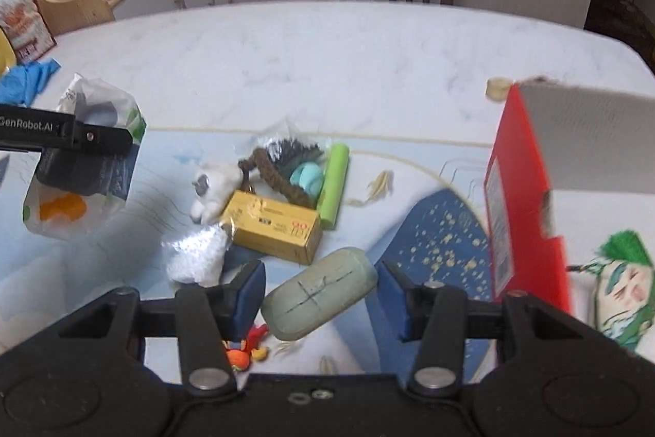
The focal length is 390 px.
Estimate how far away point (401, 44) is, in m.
0.467
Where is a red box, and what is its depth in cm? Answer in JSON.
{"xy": [641, 157], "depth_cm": 25.0}
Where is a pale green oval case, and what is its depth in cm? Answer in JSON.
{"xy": [319, 293], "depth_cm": 13.1}
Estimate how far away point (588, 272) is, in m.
0.245
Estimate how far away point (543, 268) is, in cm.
16.7
